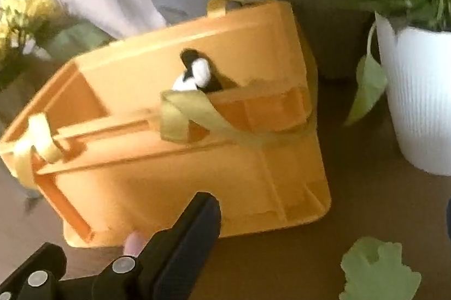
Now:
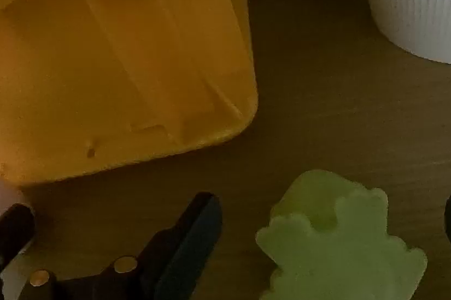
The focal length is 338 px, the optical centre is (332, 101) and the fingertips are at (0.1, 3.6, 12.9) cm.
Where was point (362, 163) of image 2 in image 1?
[391, 235]
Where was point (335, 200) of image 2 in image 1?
[378, 248]
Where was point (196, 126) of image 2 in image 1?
[294, 212]
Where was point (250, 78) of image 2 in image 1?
[326, 184]
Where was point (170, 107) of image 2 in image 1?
[280, 201]
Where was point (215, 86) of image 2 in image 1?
[308, 190]
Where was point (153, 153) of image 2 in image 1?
[269, 227]
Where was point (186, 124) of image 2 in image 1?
[288, 210]
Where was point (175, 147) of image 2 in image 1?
[283, 224]
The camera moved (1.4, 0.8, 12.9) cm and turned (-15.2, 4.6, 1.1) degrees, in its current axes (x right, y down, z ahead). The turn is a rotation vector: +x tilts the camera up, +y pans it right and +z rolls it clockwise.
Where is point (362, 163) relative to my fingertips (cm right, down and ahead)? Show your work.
Match in image 1: (391, 235)
Lens distortion: too large to triangulate
Depth by eye ~ 15.6 cm
Right of the camera = (x - centre x) * depth / focal length = (362 - 332) * 15.6 / 338 = 1.4 cm
Down from the camera = (y - centre y) * depth / focal length = (163 - 101) * 15.6 / 338 = 2.9 cm
Offset = (right, down, depth) - fingertips = (1.4, 2.9, 15.6) - (0.1, 3.6, 12.9) = (1.3, -0.7, 2.7) cm
Would closing now pinch that exact spot? no
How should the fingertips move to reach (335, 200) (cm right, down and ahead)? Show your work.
Match in image 1: (378, 248)
Lens distortion: too large to triangulate
Depth by eye ~ 11.1 cm
Right of the camera = (x - centre x) * depth / focal length = (335 - 332) * 11.1 / 338 = 0.1 cm
Down from the camera = (y - centre y) * depth / focal length = (200 - 101) * 11.1 / 338 = 3.3 cm
Offset = (right, down, depth) - fingertips = (0.1, 3.3, 11.1) - (0.1, 3.6, 12.9) = (0.0, -0.3, -1.8) cm
Would closing now pinch that exact spot? yes
